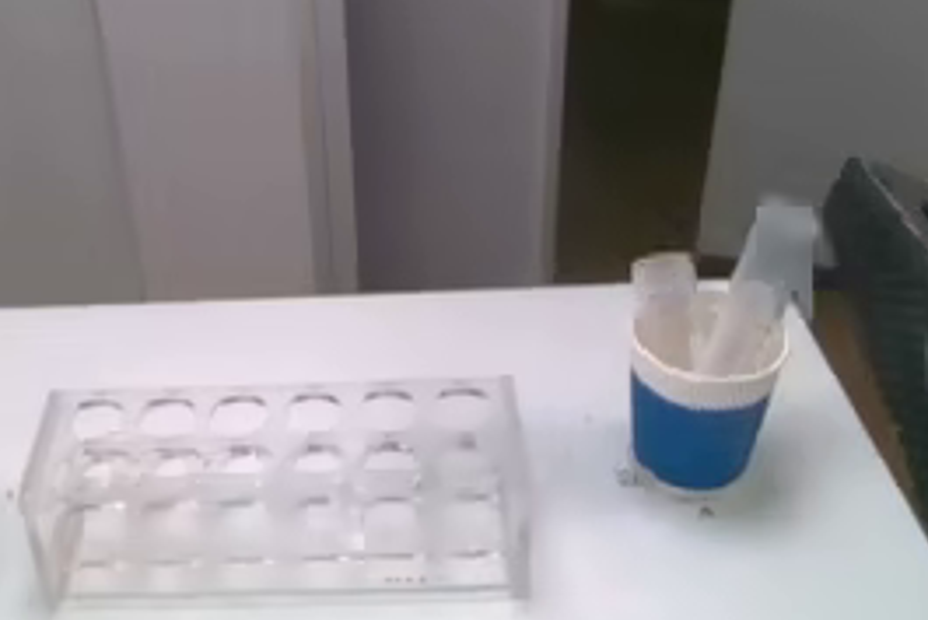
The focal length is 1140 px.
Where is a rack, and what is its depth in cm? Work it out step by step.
Pixel: (281, 492)
Edge pixels: (22, 497), (523, 486)
Size in the image = √((523 − 22)² + (497 − 486)²) = 501 px
True size ≈ 23.2 cm
Depth = focal length × true size / size in the image = 1140 × 23.2 / 501 = 52.8 cm
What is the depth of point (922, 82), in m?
1.624
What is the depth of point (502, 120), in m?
1.419
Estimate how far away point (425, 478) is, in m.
0.533
